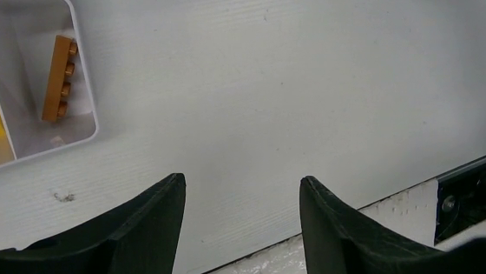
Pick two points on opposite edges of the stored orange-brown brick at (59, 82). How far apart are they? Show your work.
True span ≈ 6.3 cm
Endpoints: (53, 121), (68, 37)
Span in pixels = √((68 − 53)² + (121 − 37)²) = 85 px
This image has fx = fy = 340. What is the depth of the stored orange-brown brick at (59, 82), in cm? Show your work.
Depth = focal length × true span / span in pixels = 340 × 6.3 / 85 = 25.2 cm
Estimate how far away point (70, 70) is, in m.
0.250
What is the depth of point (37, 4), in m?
0.228
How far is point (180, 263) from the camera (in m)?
0.372
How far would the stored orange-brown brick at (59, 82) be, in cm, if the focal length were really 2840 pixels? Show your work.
Depth = focal length × true span / span in pixels = 2840 × 6.3 / 85 = 210.5 cm
